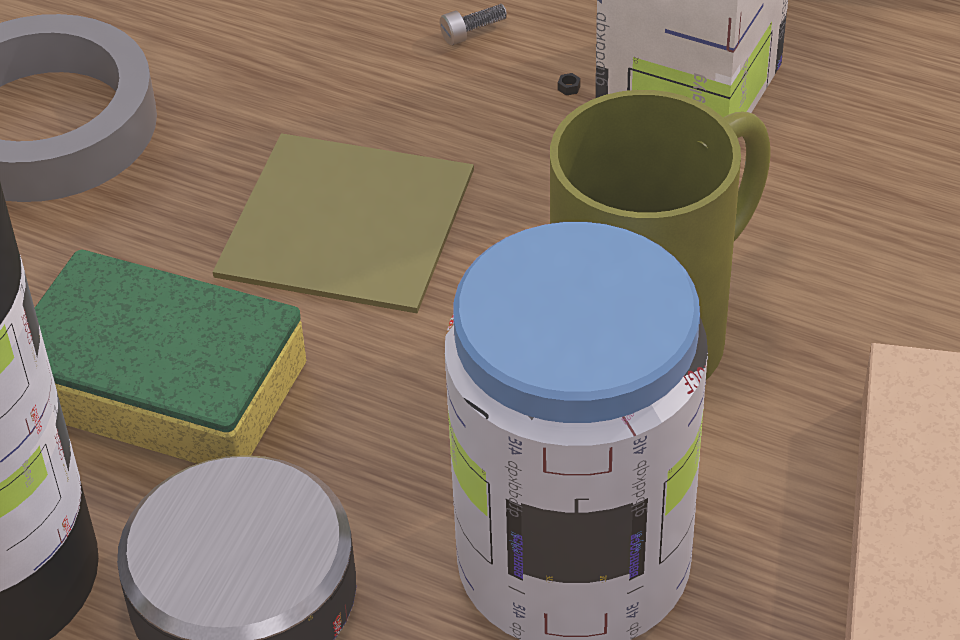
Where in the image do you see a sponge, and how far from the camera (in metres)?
(167, 357), 0.814 metres

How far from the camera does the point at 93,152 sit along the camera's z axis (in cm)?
91.6

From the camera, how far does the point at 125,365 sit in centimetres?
81.1

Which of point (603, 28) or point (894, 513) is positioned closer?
point (894, 513)

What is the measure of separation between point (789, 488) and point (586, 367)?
175mm

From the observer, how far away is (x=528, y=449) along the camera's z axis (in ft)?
2.191

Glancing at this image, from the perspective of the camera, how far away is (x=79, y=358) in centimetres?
81.5

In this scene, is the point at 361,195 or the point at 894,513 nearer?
the point at 894,513

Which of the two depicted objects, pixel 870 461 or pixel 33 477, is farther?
pixel 870 461

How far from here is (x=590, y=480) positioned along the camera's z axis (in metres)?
0.674

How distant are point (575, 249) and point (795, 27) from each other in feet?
1.126

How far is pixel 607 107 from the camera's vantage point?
80.6 cm

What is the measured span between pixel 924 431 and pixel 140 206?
1.186 ft

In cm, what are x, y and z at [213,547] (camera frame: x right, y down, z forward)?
(-9.6, 8.2, 74.6)

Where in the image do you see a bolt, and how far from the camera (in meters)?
[467,23], 0.986 meters

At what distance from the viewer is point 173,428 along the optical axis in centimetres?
80.4

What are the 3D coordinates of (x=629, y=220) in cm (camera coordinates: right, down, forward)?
(5.5, -3.7, 76.0)

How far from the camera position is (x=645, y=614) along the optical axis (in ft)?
2.434

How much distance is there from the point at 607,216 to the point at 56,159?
0.278 meters
